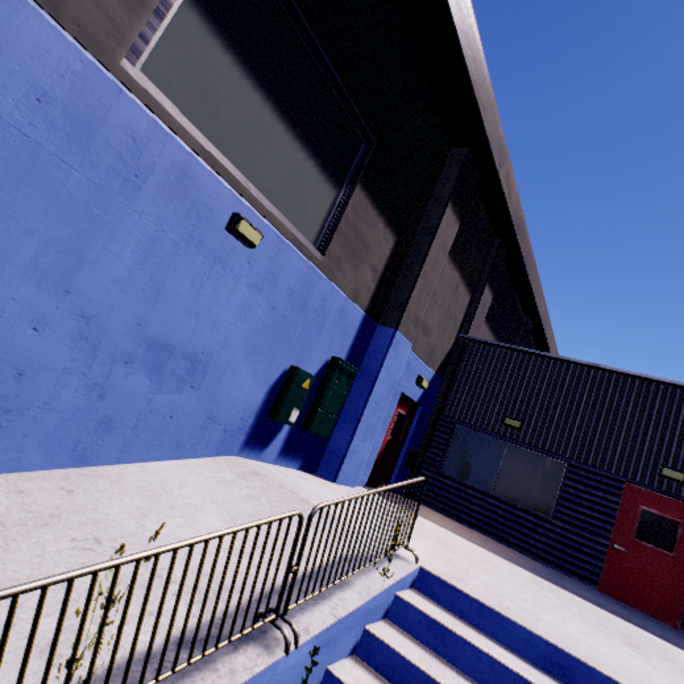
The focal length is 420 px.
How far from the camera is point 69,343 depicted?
476 cm

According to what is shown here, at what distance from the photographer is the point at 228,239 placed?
6048mm

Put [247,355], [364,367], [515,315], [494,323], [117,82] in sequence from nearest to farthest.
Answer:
1. [117,82]
2. [247,355]
3. [364,367]
4. [494,323]
5. [515,315]

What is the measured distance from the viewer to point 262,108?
243 inches

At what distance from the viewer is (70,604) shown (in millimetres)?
3037

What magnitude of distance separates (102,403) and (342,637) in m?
3.73

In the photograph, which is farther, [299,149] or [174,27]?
[299,149]

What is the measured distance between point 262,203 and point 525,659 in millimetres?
6414

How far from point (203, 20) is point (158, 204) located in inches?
92.6

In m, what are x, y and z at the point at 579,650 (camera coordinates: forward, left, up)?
(4.17, -2.39, -3.10)

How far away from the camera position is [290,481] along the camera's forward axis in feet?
22.5

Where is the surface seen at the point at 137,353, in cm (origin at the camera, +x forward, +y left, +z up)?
(539, 255, -14)

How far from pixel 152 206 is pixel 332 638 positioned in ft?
16.2

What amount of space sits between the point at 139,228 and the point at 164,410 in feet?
7.90

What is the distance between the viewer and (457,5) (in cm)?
751

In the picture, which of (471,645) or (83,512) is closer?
(471,645)

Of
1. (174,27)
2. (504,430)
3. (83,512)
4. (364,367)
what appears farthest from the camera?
(504,430)

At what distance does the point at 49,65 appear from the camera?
4.10 meters

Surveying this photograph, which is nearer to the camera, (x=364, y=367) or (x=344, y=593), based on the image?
(x=344, y=593)

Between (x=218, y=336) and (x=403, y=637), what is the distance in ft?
14.4

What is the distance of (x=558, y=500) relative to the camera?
1018cm

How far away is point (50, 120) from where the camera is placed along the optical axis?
4202 millimetres

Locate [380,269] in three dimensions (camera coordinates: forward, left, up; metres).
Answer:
(9.18, -0.85, 1.59)
